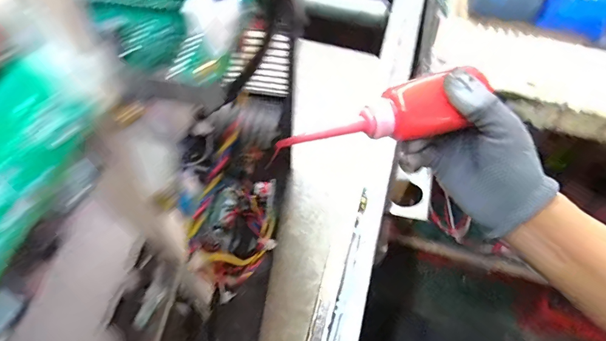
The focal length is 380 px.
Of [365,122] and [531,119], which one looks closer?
[365,122]

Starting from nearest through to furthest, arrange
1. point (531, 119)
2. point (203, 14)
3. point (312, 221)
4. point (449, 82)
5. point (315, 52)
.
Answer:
point (203, 14) < point (449, 82) < point (312, 221) < point (531, 119) < point (315, 52)

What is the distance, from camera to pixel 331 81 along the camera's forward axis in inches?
20.65

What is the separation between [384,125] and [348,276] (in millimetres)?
141

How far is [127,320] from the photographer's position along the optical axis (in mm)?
155

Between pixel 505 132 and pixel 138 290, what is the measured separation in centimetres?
25.3

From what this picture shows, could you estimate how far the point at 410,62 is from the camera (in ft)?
1.705

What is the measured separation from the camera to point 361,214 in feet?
1.242

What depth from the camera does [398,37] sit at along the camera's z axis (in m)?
0.546

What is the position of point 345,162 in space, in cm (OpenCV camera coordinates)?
(4.5, -0.8, 40.8)

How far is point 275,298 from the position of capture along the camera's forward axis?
31.6 cm

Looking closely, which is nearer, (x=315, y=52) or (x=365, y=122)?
(x=365, y=122)

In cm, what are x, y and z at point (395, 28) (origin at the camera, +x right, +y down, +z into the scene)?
(13.4, -20.6, 55.2)

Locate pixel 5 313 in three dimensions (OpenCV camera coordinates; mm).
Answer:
(-68, 33, 87)

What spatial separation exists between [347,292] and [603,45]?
1.596ft

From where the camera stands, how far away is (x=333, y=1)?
633 mm

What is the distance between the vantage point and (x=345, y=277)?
1.105 feet

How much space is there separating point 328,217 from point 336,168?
2.39 inches

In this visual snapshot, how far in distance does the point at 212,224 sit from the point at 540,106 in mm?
398

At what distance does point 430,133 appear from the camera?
0.294 meters

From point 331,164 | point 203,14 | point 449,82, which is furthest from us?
point 331,164

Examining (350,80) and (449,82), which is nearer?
(449,82)

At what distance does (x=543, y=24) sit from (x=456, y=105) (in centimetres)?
35.3
